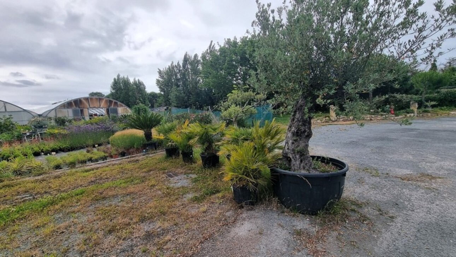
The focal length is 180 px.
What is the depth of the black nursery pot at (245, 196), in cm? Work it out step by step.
Endpoints: (233, 195), (256, 195)
Real size ~ 31.6 cm
Apparent size = 256 - 233 = 23 px
Depth = focal length * real size / apparent size = 180 * 31.6 / 23 = 247.3 cm
